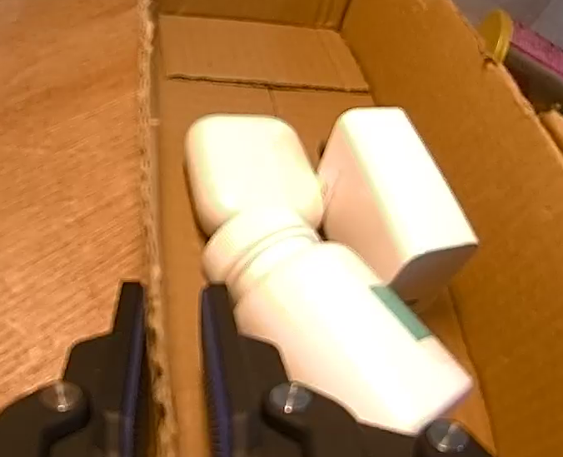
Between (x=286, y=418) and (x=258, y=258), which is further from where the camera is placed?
(x=258, y=258)

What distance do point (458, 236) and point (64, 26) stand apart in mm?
205

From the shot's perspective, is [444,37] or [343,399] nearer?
[343,399]

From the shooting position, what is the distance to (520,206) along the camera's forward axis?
158 millimetres

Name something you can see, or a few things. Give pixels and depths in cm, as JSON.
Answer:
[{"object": "open cardboard box", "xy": [505, 151], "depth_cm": 16.6}, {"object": "white bottle", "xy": [331, 326], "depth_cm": 11.6}, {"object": "white rounded case", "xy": [247, 168], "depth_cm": 16.7}, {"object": "white block", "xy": [397, 193], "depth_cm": 14.5}]

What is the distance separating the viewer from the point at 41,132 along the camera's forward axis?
0.18m

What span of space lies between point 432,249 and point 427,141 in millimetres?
86

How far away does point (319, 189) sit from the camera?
6.77 inches

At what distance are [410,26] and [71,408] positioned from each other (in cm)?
20.9

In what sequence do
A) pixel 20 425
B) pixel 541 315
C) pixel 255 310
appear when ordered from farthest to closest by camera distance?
pixel 541 315 → pixel 255 310 → pixel 20 425

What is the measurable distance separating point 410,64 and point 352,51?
0.05m

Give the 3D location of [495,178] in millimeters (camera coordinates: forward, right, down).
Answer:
(171, 77, -16)

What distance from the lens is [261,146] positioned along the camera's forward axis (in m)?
0.17

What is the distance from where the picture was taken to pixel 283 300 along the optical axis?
12.2cm

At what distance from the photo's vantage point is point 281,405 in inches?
3.20

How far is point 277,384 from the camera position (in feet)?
0.30

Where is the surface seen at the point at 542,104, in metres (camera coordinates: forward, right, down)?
(0.265, 0.156, -0.066)

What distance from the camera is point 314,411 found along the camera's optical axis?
81 mm
